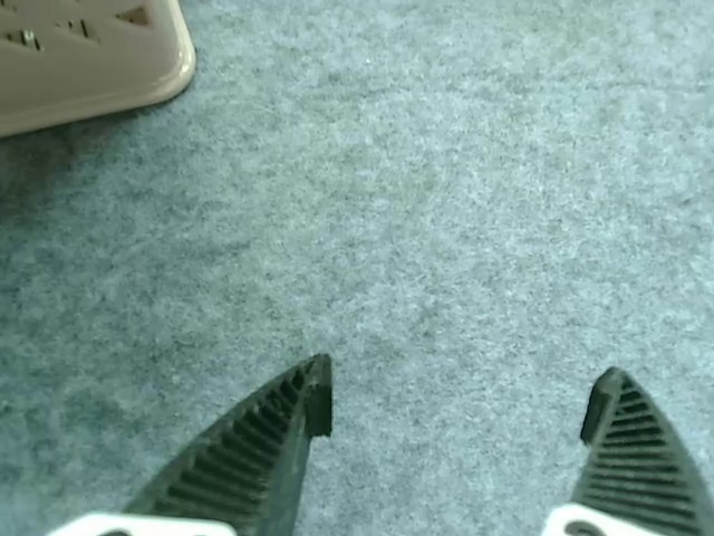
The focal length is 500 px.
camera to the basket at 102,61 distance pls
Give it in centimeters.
Depth: 16.6 cm.
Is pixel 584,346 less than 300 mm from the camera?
Yes
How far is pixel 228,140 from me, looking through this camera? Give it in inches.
Looks like 7.1 in.
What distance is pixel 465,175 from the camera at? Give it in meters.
Estimated at 0.184 m.
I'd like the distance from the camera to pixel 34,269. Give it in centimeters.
Roughly 15.6 cm.
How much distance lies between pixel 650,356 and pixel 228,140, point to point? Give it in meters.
They're about 0.167 m apart.
